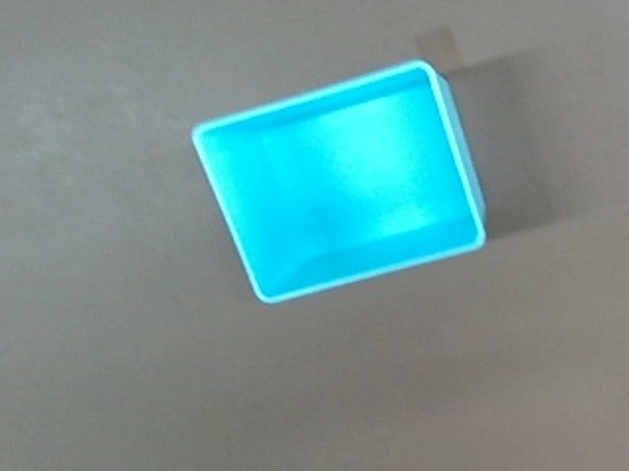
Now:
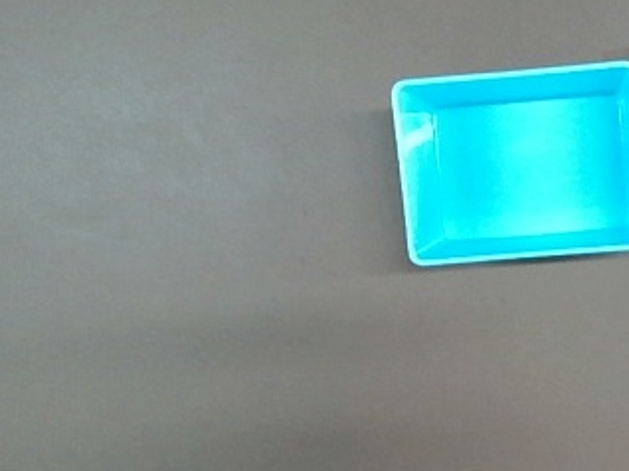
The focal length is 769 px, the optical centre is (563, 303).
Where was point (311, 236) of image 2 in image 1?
[178, 277]
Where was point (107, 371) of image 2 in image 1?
[28, 436]
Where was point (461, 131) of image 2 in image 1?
[294, 147]
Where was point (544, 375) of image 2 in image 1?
[435, 367]
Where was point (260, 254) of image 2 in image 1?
[135, 303]
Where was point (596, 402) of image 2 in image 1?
[490, 384]
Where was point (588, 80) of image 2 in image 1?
[392, 81]
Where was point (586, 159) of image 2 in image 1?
[424, 151]
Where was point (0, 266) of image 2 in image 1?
out of view
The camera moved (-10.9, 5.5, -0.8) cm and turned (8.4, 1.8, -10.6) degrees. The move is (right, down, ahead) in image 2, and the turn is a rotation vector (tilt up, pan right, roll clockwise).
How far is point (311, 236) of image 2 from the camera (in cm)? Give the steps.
Same point in image 1: (178, 277)
Lens distortion: small
With the camera's turn undone = (178, 277) rotated by (-8.4, -1.8, 10.6) degrees = (149, 316)
Shift in x = 149 − 311 = -162 px
Pixels from centre = 149 − 563 = -414 px
Depth = (focal length × move right − pixels from centre × move ahead) / shift = (769 × (-10.9) − (-414) × (-0.8)) / (-162) = (-8382.1 − 331.2) / (-162) = -8713.3 / (-162) = 53.8 cm
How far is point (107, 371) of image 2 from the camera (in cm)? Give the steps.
Same point in image 1: (28, 436)
Lens distortion: too large to triangulate
Depth by eye ≈ 54.8 cm
